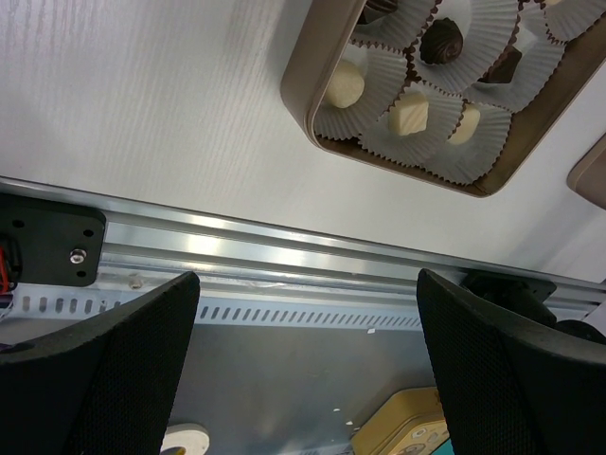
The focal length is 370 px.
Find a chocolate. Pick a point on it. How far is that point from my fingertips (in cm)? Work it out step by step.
Where the fingertips would meet: pixel (304, 276), depth ≈ 14.9 cm
Chocolate: pixel (442, 38), depth ≈ 24.6 cm
Forward = object depth − fingertip depth = 24.6 − 14.9 = 9.7 cm
Right of the fingertips ≈ 9.1 cm
Down from the fingertips ≈ -14.7 cm
Total distance = √(forward² + right² + down²) = √(9.7² + 9.1² + (-14.7)²) = 19.8 cm
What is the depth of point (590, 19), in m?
0.25
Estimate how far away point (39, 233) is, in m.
0.25
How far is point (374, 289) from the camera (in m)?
0.42
